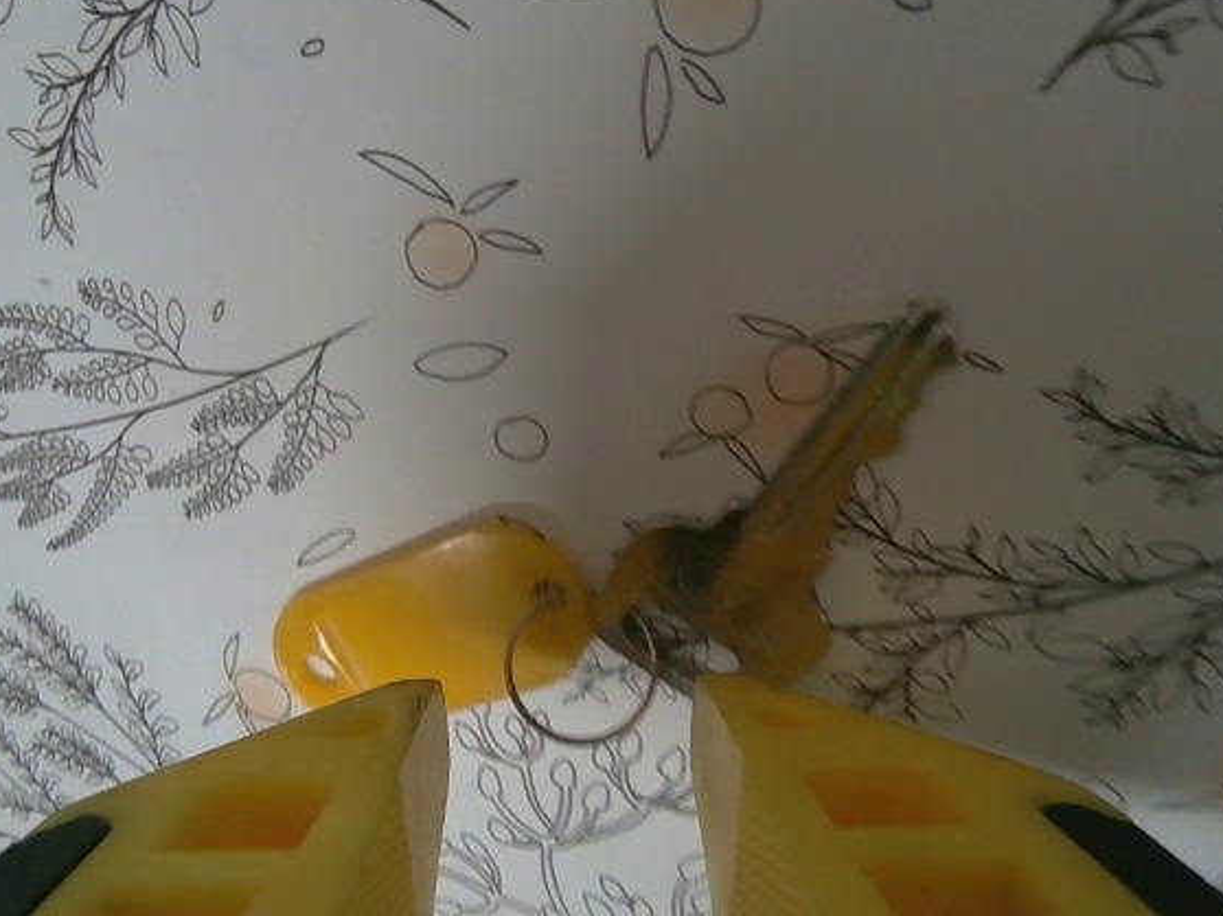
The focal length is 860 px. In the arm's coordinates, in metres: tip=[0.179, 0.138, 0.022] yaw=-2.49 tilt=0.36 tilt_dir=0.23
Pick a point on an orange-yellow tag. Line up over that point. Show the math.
Orange-yellow tag: at (428, 612)
Where the gripper would land: (598, 656)
Offset right in the picture ≈ -0.022 m
Offset up in the picture ≈ 0.002 m
Picture right, in the arm's axes = (cos(yaw), sin(yaw)) = (cos(-2.49), sin(-2.49)) = (-0.795, -0.606)
Picture up, in the arm's axes = (-sin(yaw), cos(yaw)) = (0.606, -0.795)
Move = offset right · picture right + offset up · picture up = -0.022 · (-0.795, -0.606) + 0.002 · (0.606, -0.795) = (0.019, 0.012) m
Goal = tip + move = (0.179, 0.138) + (0.019, 0.012) = (0.198, 0.150) m
Length of the move = √(0.019² + 0.012²) = 0.022 m
Lined up before moving (within 0.02 m)? 0.022 ≥ 0.02, so no
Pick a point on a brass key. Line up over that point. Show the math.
Brass key: at (807, 516)
Where the gripper would land: (598, 656)
Offset right in the picture ≈ 0.023 m
Offset up in the picture ≈ 0.022 m
Picture right, in the arm's axes = (cos(yaw), sin(yaw)) = (cos(-2.49), sin(-2.49)) = (-0.795, -0.606)
Picture up, in the arm's axes = (-sin(yaw), cos(yaw)) = (0.606, -0.795)
Move = offset right · picture right + offset up · picture up = 0.023 · (-0.795, -0.606) + 0.022 · (0.606, -0.795) = (-0.005, -0.031) m
Goal = tip + move = (0.179, 0.138) + (-0.005, -0.031) = (0.174, 0.107) m
Length of the move = √((-0.005)² + (-0.031)²) = 0.031 m
Lined up before moving (within 0.02 m)? 0.031 ≥ 0.02, so no
